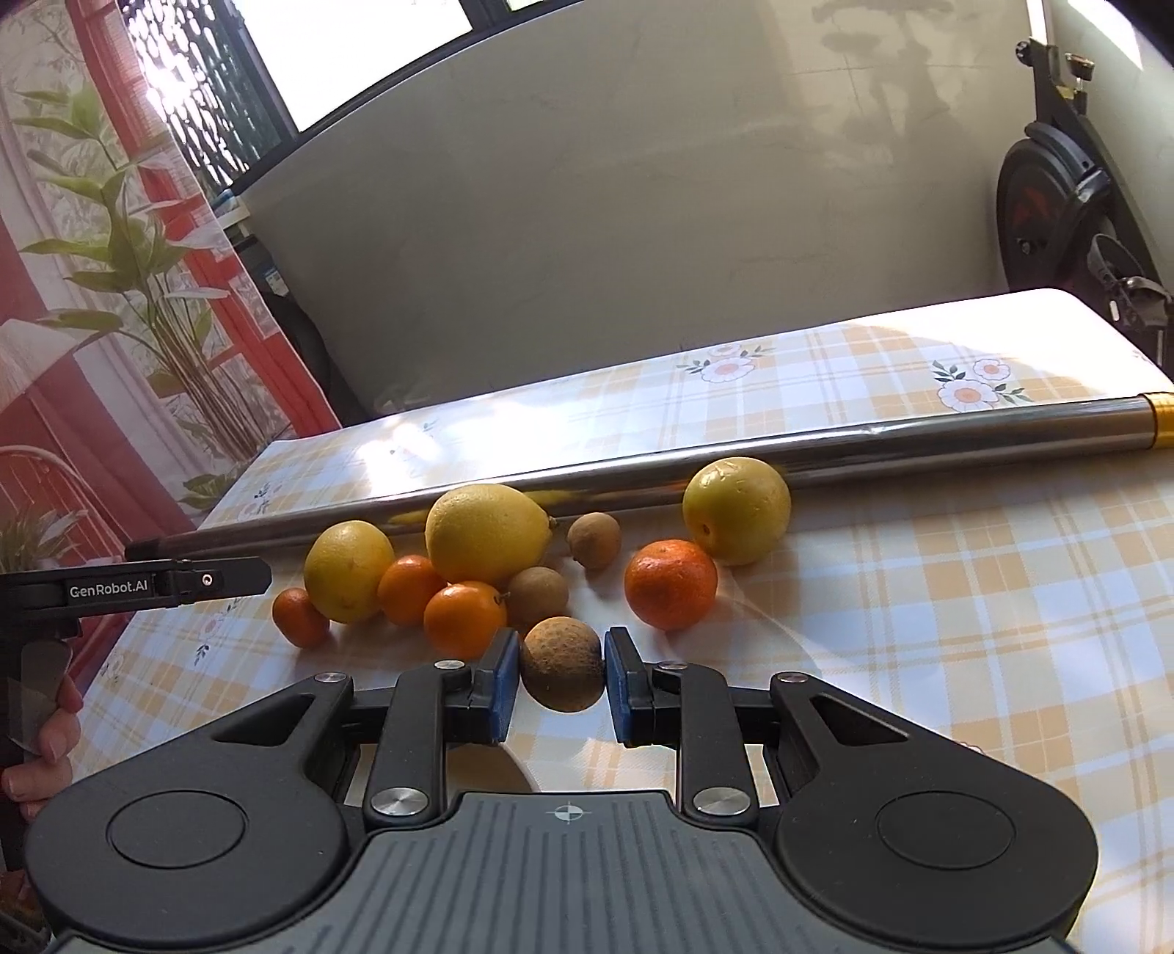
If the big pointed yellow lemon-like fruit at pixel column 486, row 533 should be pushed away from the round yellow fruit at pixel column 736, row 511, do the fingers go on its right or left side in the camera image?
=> right
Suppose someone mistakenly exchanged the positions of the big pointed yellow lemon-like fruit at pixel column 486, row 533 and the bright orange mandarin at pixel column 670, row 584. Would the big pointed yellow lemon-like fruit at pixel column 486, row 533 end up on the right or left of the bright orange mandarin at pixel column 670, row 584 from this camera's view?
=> right
